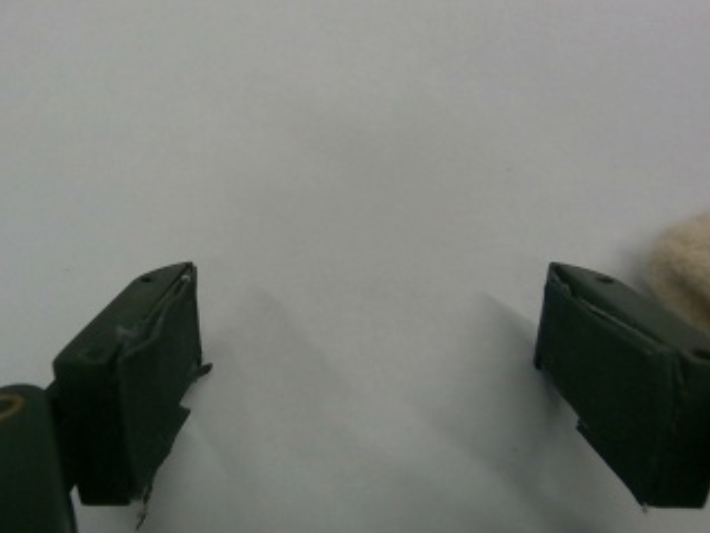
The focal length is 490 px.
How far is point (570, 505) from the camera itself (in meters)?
0.097

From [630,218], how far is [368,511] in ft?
0.324

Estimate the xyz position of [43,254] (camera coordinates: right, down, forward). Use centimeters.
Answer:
(-7.7, -0.3, 11.6)

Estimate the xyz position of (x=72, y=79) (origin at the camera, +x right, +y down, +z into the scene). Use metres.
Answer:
(-0.088, -0.058, 0.146)

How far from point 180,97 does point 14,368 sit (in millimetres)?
87

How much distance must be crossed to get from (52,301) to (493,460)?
0.343 feet

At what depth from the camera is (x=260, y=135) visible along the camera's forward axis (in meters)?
0.138

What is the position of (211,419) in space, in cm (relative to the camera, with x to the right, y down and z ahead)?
(-3.0, 3.2, 10.0)

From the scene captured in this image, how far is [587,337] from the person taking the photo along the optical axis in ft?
0.258

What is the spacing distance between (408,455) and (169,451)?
0.048 meters

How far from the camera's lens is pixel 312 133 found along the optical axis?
139mm

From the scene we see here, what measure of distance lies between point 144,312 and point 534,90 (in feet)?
0.437

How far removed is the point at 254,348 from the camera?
108 mm

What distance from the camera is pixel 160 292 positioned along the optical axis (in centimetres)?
7.8

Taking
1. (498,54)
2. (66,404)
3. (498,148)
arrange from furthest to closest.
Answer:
(498,54), (498,148), (66,404)

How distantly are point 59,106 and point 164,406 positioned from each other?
11.3cm

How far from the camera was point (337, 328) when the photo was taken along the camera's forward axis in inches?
4.39

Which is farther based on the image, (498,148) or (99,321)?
(498,148)

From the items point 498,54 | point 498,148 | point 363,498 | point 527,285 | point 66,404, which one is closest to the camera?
point 66,404

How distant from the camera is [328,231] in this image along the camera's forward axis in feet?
0.405

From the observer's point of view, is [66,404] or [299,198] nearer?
[66,404]

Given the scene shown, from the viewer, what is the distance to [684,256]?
0.374 feet

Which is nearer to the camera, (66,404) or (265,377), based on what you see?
(66,404)
